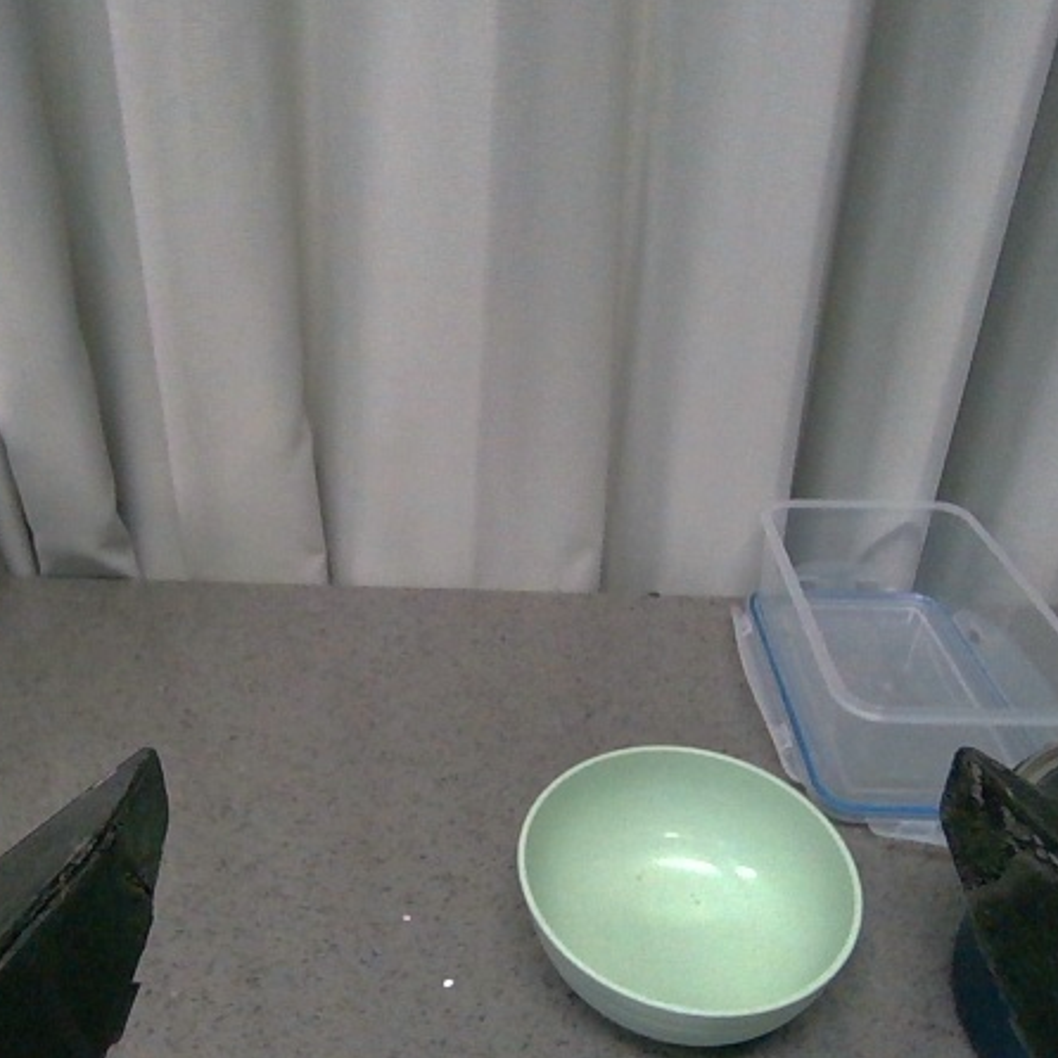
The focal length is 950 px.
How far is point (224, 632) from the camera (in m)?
0.624
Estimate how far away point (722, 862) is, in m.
0.432
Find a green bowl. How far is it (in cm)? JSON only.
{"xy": [691, 895], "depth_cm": 42.6}
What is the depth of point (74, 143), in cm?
55.5
